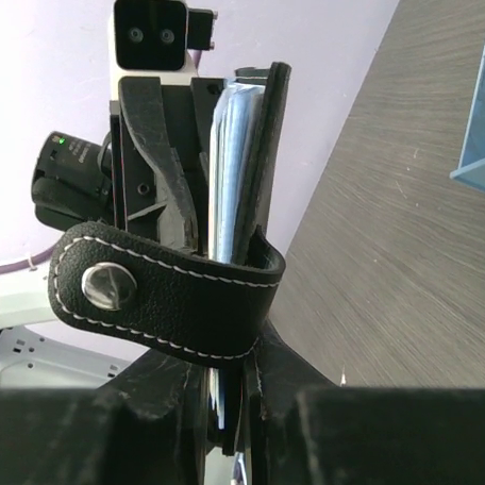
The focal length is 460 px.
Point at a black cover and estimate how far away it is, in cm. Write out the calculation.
Location: (198, 311)
Edges: (49, 289), (272, 300)
Apparent size = √((272 - 49)² + (300 - 289)²) = 223 px
Physical size ≈ 4.3 cm
Distance = focal length × physical size / apparent size = 460 × 4.3 / 223 = 8.9 cm
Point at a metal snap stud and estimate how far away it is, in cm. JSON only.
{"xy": [110, 284], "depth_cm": 8.4}
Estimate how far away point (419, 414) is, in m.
0.033
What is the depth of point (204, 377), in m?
0.089
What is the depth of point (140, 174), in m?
0.246
